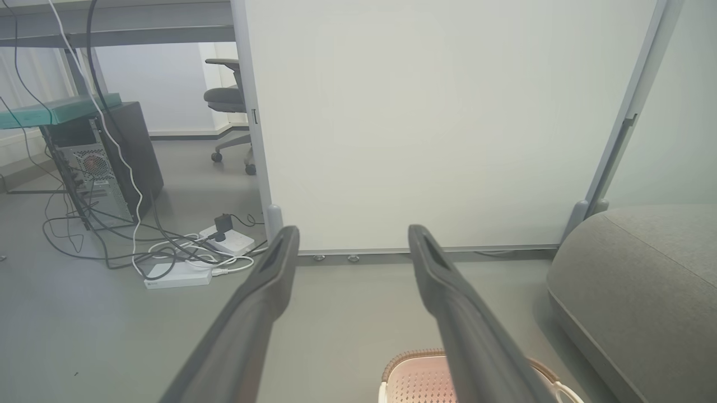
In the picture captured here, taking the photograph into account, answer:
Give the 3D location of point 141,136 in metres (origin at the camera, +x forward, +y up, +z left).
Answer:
(1.331, 0.391, 1.096)

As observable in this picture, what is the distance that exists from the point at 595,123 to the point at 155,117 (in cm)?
329.2

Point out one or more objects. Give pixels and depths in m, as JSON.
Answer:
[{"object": "office chair", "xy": [227, 101], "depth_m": 1.683}]

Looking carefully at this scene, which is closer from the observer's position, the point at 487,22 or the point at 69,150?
the point at 487,22

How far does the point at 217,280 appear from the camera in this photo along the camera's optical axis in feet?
2.850

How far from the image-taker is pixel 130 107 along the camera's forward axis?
1.228m

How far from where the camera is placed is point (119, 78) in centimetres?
240.3

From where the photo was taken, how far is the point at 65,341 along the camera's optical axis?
647 millimetres

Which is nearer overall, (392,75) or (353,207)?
(392,75)

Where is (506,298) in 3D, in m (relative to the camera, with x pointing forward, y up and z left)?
(0.813, -0.252, -0.441)

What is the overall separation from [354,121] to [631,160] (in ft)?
2.757

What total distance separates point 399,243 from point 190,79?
264.6 centimetres

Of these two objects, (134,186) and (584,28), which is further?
(134,186)

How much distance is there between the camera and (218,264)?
2.963ft

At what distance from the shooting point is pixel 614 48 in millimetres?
635

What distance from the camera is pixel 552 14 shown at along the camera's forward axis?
0.594m

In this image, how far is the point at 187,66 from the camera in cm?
239.1

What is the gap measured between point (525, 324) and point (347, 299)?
0.493 meters
